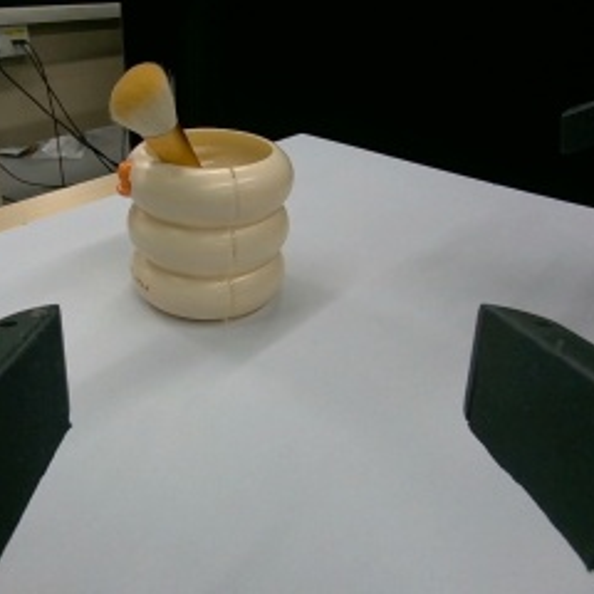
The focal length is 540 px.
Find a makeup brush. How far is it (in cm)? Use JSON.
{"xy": [142, 112], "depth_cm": 25.9}
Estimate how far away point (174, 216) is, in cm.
30.0
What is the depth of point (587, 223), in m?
0.490
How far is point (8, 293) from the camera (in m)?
0.365
